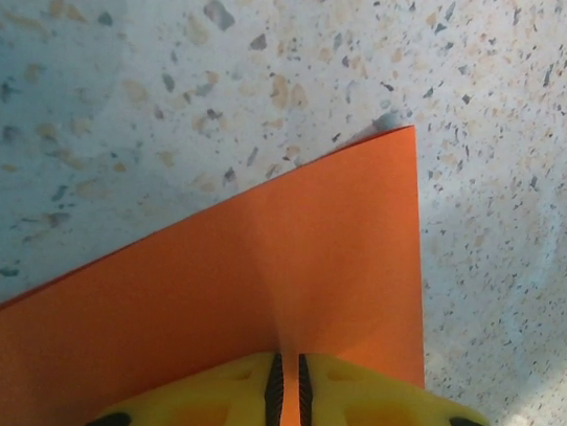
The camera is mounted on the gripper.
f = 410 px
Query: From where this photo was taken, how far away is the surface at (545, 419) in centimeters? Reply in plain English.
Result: From the lens, the surface at (545, 419) is about 21.8 cm away.
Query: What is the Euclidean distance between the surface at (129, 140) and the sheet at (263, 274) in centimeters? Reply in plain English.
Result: As the crow flies, the surface at (129, 140) to the sheet at (263, 274) is 3.6 cm.
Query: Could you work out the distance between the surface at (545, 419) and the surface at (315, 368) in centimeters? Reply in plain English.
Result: The 3D distance between the surface at (545, 419) and the surface at (315, 368) comes to 21.3 cm.
